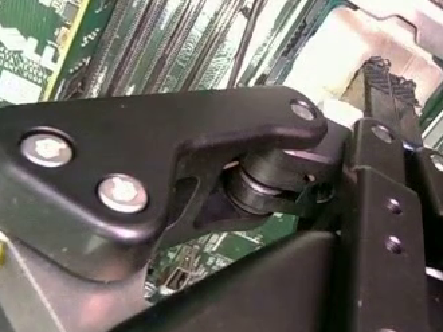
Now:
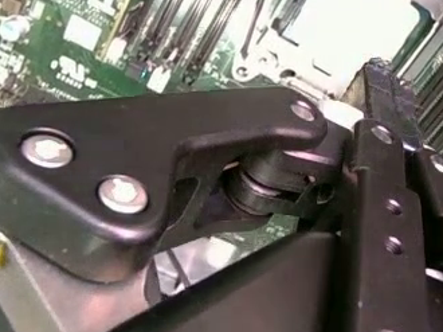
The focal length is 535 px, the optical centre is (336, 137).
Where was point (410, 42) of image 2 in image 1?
[430, 104]
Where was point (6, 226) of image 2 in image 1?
on the gripper
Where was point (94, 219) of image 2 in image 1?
on the gripper
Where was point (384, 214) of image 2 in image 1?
on the gripper
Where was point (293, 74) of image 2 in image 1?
hidden
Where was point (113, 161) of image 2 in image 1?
on the gripper
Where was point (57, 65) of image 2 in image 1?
out of view
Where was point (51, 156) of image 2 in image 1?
on the gripper
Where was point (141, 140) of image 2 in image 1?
on the gripper
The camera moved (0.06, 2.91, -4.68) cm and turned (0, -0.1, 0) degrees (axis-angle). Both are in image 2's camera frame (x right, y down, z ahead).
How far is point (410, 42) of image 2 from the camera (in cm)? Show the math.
Match in image 1: (430, 104)
Lens distortion: small
With the camera's turn undone = (430, 104) rotated by (0, 0.1, 0) degrees = (431, 104)
Parallax in y = 104 - 42 = 62 px
Pixels from centre = 104 - 137 = -33 px
Depth = (focal length * move down - pixels from centre * move ahead) / parallax = (535 * 2.91 - (-33) * (-4.68)) / 62 = (1556.85 - 154.44) / 62 = 1402.41 / 62 = 22.6 cm
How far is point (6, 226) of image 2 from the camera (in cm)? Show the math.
Match in image 1: it moves with the camera, so can't triangulate
Depth by eye: about 6.8 cm
